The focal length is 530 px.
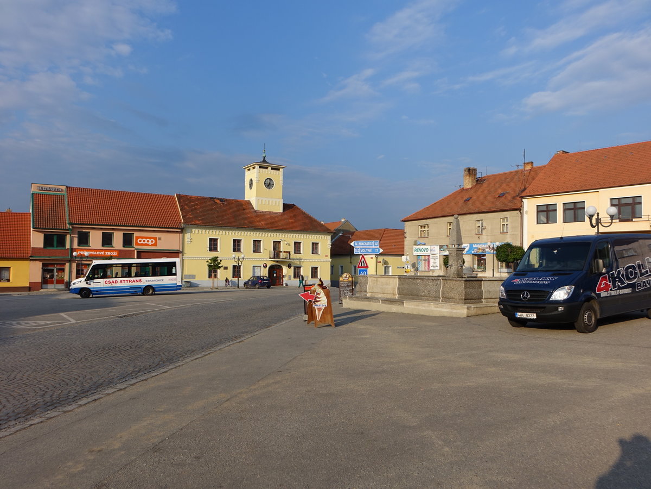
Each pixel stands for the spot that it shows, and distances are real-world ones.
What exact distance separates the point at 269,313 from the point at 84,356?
10468 mm

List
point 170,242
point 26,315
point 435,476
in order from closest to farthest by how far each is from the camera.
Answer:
1. point 435,476
2. point 26,315
3. point 170,242

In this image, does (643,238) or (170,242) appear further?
(170,242)

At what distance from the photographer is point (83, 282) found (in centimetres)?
3675

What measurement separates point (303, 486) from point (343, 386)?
11.1ft

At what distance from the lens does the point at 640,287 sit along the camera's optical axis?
13.8m

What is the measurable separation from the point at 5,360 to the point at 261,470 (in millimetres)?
8098

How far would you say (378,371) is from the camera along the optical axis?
848cm

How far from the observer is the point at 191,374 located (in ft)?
28.6

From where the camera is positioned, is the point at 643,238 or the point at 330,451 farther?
the point at 643,238

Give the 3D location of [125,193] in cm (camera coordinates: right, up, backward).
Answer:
(-2060, 523, -5506)

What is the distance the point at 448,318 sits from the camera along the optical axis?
1619 centimetres

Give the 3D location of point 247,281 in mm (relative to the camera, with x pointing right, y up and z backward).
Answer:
(-7887, -3765, -54125)

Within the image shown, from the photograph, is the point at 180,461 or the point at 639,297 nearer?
the point at 180,461

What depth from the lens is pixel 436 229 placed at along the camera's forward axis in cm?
5247

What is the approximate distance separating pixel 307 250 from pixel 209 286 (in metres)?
12.9

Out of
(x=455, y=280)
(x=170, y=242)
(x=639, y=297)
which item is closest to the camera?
(x=639, y=297)

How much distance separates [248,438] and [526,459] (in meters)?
2.57

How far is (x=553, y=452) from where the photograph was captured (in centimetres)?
466

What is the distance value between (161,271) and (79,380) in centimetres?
3183

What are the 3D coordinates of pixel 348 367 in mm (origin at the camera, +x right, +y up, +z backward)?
(383, -2043, -8883)

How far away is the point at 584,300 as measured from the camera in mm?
12016

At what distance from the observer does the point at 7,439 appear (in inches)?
218
